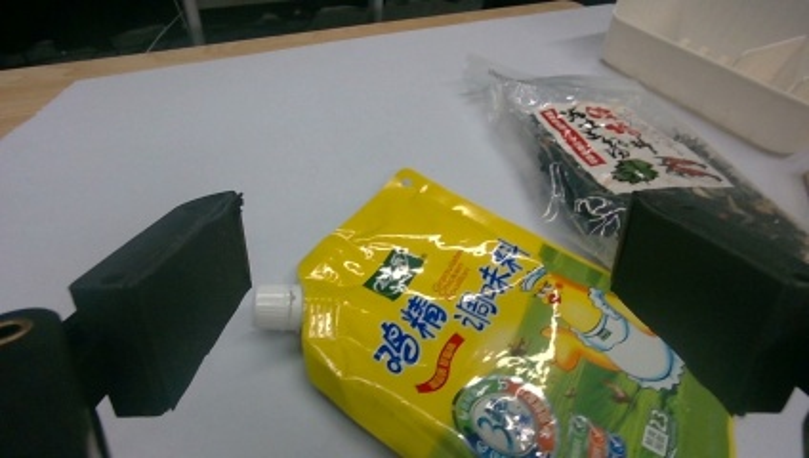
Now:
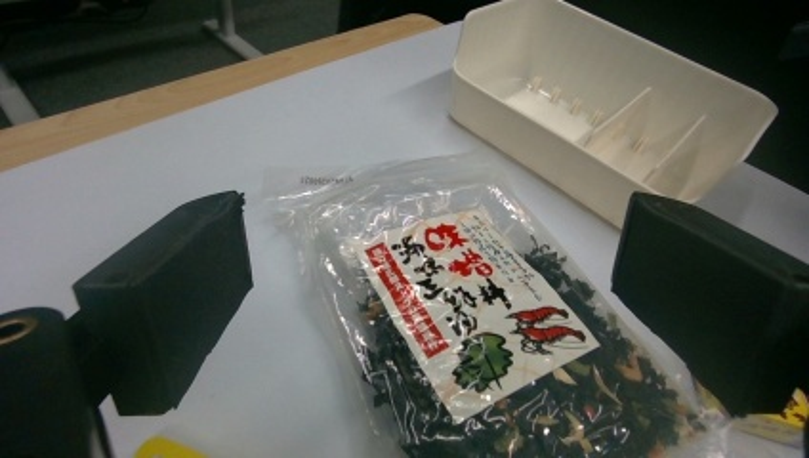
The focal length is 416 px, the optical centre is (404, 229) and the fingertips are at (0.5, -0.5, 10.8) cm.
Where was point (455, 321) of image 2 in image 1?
[611, 151]
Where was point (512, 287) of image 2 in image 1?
[658, 145]
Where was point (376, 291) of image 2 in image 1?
[548, 131]
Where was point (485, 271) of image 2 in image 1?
[635, 134]
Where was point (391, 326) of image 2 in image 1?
[561, 148]
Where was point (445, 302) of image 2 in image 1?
[603, 142]
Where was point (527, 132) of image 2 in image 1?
[675, 60]
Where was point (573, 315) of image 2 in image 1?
[711, 168]
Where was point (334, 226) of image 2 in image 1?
[517, 96]
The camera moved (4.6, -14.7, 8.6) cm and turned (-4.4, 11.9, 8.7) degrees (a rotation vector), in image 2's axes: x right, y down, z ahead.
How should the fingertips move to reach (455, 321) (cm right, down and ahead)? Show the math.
Same point in image 1: (611, 151)
Lens distortion: small
Corrected for the turn = (611, 151) rotated by (4.4, -11.9, -8.7) degrees = (500, 102)
Disparity in y = 102 - 321 = -219 px
Pixels from centre = 102 - 229 = -127 px
Depth = (focal length * move down - pixels from centre * move ahead) / disparity = (416 * (-14.7) - (-127) * 8.6) / (-219) = (-6115.2 - (-1092.2)) / (-219) = -5023 / (-219) = 22.9 cm
Right of the camera = (x - centre x) * depth / focal length = (455 - 404) * 22.9 / 416 = 2.8 cm
Down from the camera = (y - centre y) * depth / focal length = (321 - 229) * 22.9 / 416 = 5.1 cm
Offset = (right, down, depth) - fingertips = (2.8, 5.1, 22.9) - (0.5, -0.5, 10.8) = (2.3, 5.6, 12.1) cm
Would closing now pinch that exact spot? no
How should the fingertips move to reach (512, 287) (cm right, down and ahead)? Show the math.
Same point in image 1: (658, 145)
Lens distortion: small
Corrected for the turn = (658, 145) rotated by (4.4, -11.9, -8.7) degrees = (539, 92)
Disparity in y = 92 - 287 = -195 px
Pixels from centre = 92 - 229 = -137 px
Depth = (focal length * move down - pixels from centre * move ahead) / disparity = (416 * (-14.7) - (-137) * 8.6) / (-195) = (-6115.2 - (-1178.2)) / (-195) = -4937 / (-195) = 25.3 cm
Right of the camera = (x - centre x) * depth / focal length = (512 - 404) * 25.3 / 416 = 6.6 cm
Down from the camera = (y - centre y) * depth / focal length = (287 - 229) * 25.3 / 416 = 3.5 cm
Offset = (right, down, depth) - fingertips = (6.6, 3.5, 25.3) - (0.5, -0.5, 10.8) = (6.1, 4.0, 14.5) cm
Would closing now pinch that exact spot? no
